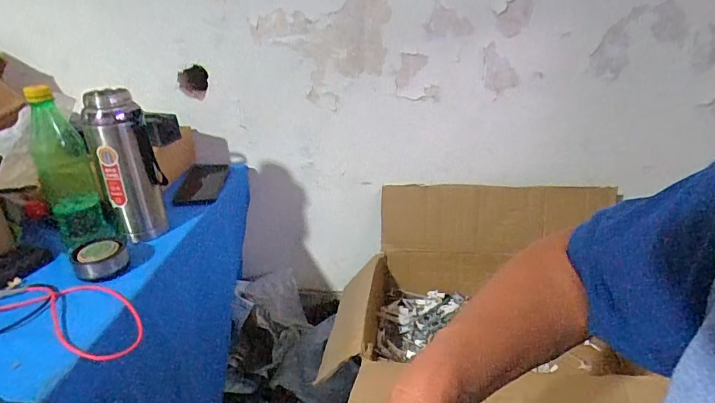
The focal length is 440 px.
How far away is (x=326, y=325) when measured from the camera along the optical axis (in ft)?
3.471

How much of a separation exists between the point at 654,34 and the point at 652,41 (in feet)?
0.038

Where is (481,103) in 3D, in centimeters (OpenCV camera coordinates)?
(24.3, -19.1, 87.0)

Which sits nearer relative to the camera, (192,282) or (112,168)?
(112,168)

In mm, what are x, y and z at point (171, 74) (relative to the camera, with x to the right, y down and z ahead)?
(-386, -264, 924)

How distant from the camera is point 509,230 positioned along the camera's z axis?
92.9cm

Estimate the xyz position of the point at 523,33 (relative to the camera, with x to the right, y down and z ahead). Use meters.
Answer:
(0.308, -0.312, 0.825)

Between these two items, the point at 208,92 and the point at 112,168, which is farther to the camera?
the point at 208,92

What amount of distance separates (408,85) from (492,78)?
0.160 m

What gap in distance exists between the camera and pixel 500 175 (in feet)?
3.112

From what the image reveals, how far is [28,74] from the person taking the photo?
89.2 cm

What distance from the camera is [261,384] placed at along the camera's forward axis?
0.971 meters

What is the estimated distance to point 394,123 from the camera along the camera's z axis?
915 mm

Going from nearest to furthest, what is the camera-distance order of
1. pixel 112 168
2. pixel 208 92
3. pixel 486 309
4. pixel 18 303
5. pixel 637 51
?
pixel 486 309, pixel 18 303, pixel 112 168, pixel 637 51, pixel 208 92

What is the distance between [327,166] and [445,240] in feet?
0.999

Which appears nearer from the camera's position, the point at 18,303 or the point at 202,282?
the point at 18,303

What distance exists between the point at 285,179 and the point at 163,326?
1.264ft

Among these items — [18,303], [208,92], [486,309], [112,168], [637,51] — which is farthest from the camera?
[208,92]

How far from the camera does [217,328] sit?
3.098 feet

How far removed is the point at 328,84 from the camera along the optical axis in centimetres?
88.5

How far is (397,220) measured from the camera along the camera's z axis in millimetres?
954

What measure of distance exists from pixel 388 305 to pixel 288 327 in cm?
23.8

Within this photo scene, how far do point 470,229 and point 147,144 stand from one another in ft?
2.089
